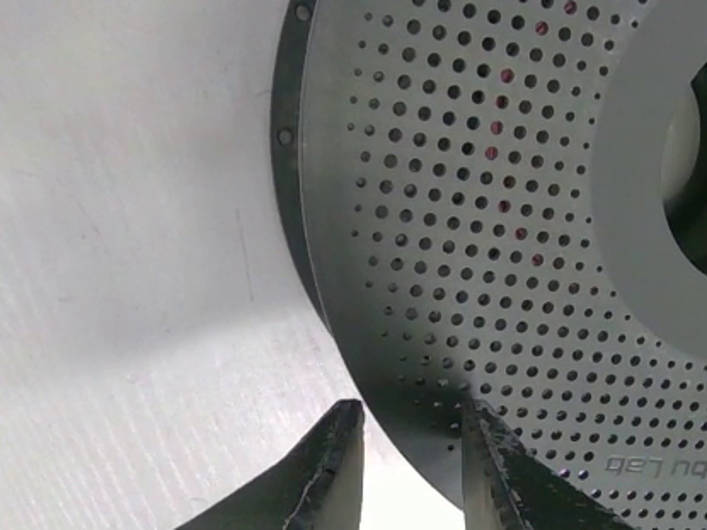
Distance of the surface at (118, 304) from the lens?
(A) 197 mm
(B) 102 mm
A

What's the range from the camera to the surface at (358, 96)?
(A) 52 mm
(B) 84 mm
(C) 133 mm
(D) 33 mm
C

Distance, the surface at (358, 96) to the surface at (288, 161)?
(A) 179 mm
(B) 105 mm
(C) 61 mm
C

Quick sanity check: the surface at (288, 161) more than 100 mm out from the camera?
(A) Yes
(B) No
A

Need depth of the surface at (51, 506) from the camera.
(A) 203 mm
(B) 137 mm
(C) 301 mm
(D) 445 mm
A

What's the depth of the surface at (239, 355) in this frame?
(A) 205 mm
(B) 295 mm
A

